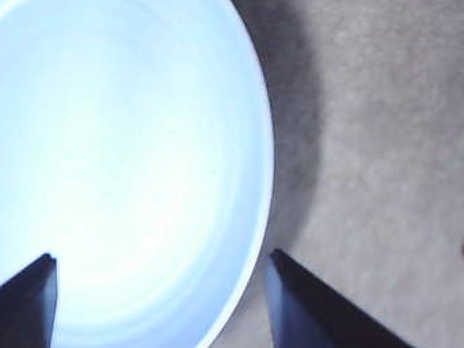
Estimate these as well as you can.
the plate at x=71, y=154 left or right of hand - left
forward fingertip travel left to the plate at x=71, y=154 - 139 millimetres
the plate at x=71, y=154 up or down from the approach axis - down
